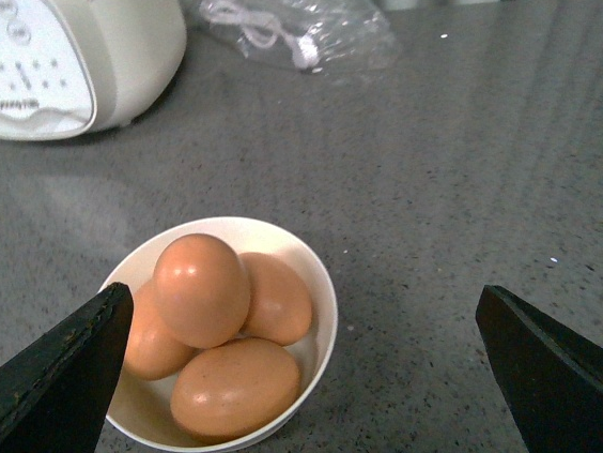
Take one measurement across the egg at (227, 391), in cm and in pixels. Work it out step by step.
Real size ≈ 5.6 cm
Edges: (172, 412), (297, 365)
Size in pixels = √((297 - 172)² + (412 - 365)²) = 134 px
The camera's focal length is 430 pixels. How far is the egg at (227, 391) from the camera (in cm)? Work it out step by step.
Distance = focal length × real size / size in pixels = 430 × 5.6 / 134 = 18.0 cm
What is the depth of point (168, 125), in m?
0.406
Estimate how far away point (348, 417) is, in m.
0.200
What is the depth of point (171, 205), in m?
0.324
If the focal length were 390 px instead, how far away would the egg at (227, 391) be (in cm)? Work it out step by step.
Distance = focal length × real size / size in pixels = 390 × 5.6 / 134 = 16.3 cm
